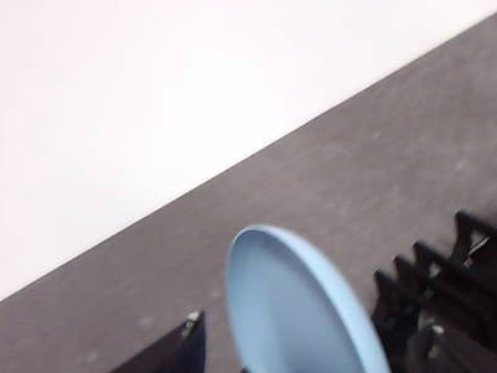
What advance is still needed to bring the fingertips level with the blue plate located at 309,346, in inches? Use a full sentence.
The gripper's remaining advance to be level with the blue plate located at 309,346 is 9.7 inches.
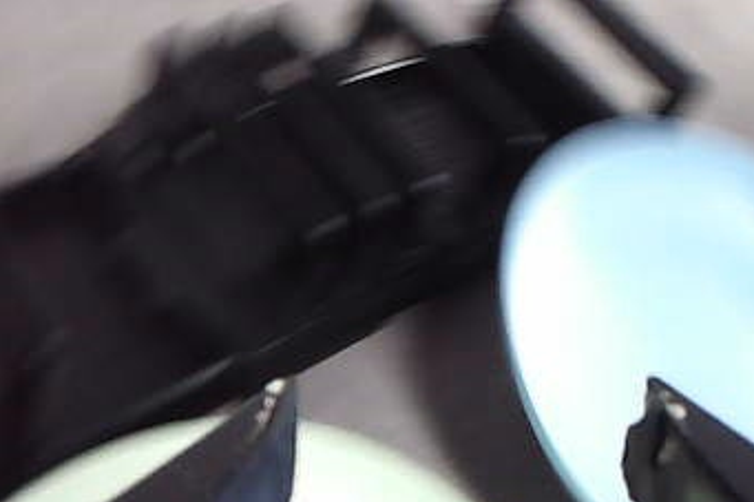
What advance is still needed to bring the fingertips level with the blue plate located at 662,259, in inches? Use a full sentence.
The gripper's remaining advance to be level with the blue plate located at 662,259 is 11.6 inches.
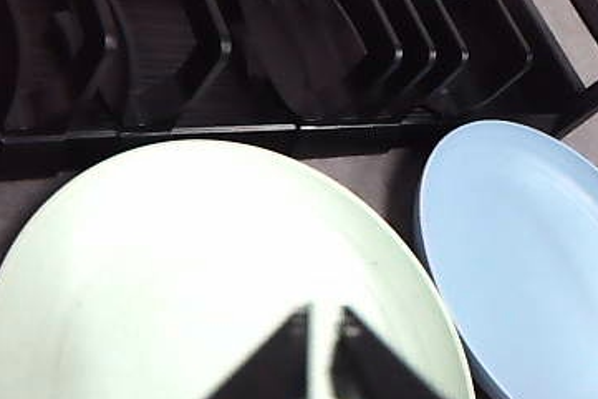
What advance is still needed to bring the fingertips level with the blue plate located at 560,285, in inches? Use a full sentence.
The gripper's remaining advance to be level with the blue plate located at 560,285 is 10.9 inches.
